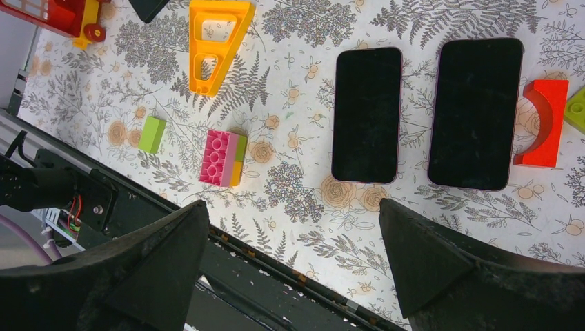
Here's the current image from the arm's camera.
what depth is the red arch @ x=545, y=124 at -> It's 10.5 inches away.
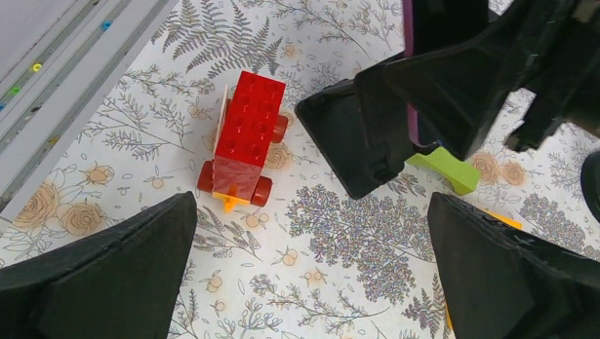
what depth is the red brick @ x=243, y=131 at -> It's 10.7 inches away.
